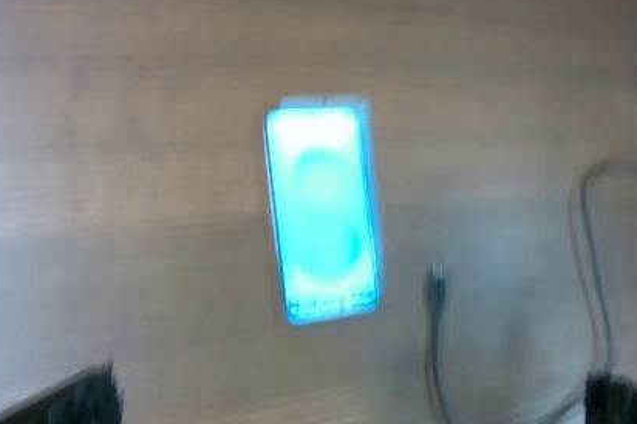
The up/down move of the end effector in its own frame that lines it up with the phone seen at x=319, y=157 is 4 centimetres down.
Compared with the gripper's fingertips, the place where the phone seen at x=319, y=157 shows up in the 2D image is higher.
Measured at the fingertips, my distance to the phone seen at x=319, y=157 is 28 centimetres.
